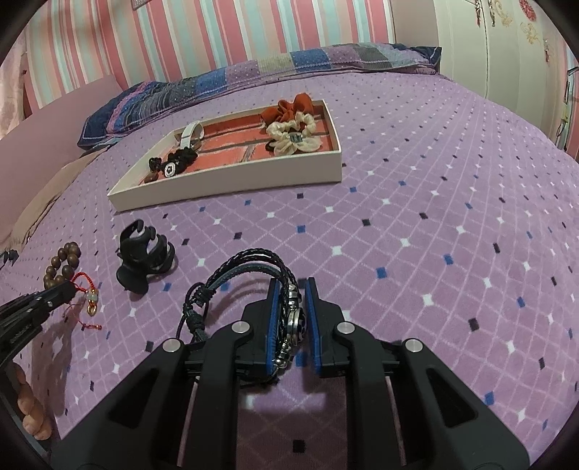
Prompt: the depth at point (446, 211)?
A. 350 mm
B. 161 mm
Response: B

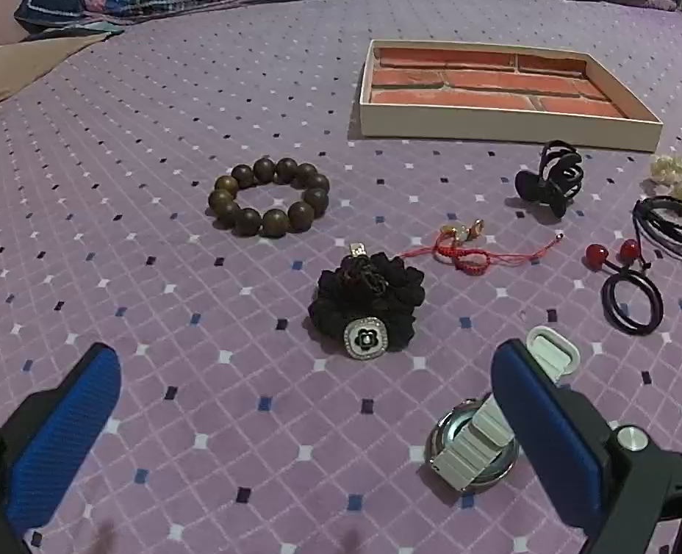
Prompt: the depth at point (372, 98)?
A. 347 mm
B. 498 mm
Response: B

